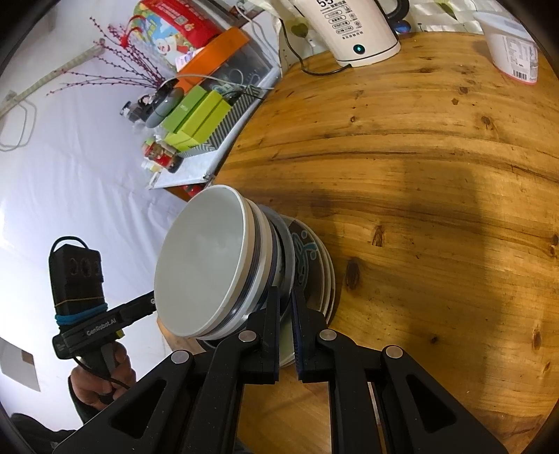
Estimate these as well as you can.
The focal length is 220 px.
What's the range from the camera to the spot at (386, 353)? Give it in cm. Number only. 6.1
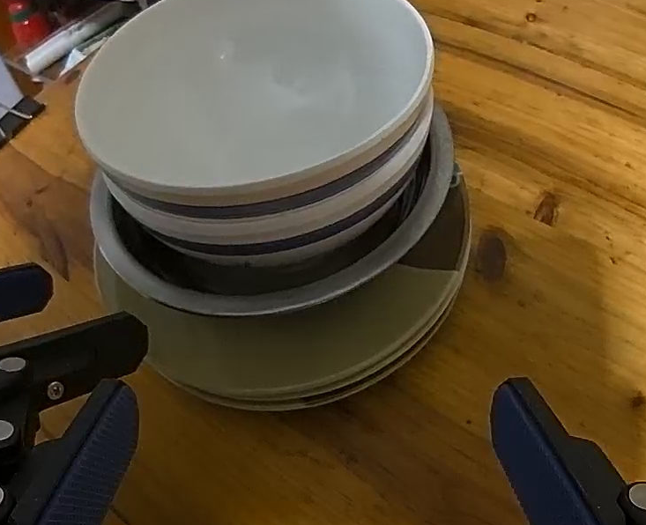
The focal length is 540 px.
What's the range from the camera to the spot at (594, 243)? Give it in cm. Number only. 21.7
